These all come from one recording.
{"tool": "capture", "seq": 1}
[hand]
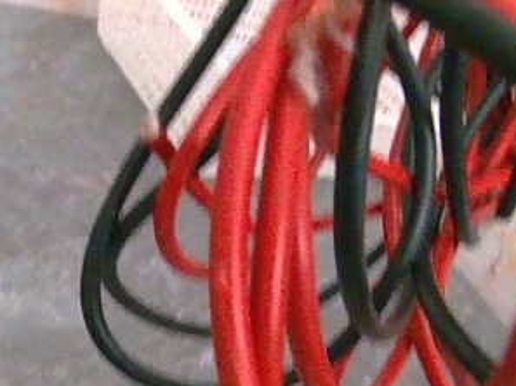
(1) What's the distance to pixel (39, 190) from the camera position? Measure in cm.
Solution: Approximately 43.2 cm.
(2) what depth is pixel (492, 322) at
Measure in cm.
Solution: Approximately 65.0 cm.
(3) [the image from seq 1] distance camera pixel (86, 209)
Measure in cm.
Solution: Approximately 44.5 cm.
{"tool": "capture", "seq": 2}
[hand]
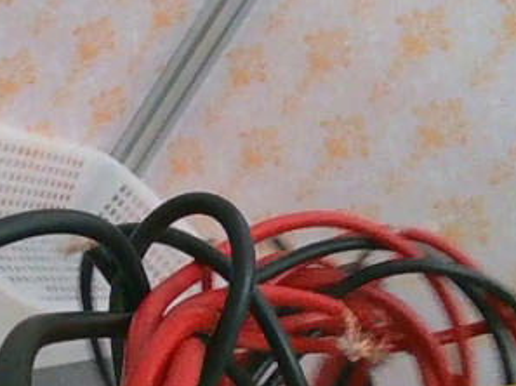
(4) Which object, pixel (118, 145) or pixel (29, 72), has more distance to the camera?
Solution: Pixel (118, 145).
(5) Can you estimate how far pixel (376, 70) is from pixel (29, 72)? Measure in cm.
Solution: Approximately 34.4 cm.
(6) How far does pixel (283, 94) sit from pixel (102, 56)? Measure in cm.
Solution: Approximately 19.7 cm.
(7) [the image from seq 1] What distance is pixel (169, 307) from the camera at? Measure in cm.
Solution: Approximately 42.3 cm.
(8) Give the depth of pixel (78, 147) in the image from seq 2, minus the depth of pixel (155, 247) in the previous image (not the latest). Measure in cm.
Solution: 29.9 cm.
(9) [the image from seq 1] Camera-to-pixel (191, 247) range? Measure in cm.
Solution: Approximately 47.9 cm.
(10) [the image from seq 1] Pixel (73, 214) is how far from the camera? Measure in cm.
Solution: Approximately 43.4 cm.
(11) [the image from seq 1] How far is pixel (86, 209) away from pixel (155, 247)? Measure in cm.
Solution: Approximately 5.3 cm.
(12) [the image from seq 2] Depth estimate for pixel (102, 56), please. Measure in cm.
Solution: Approximately 70.5 cm.
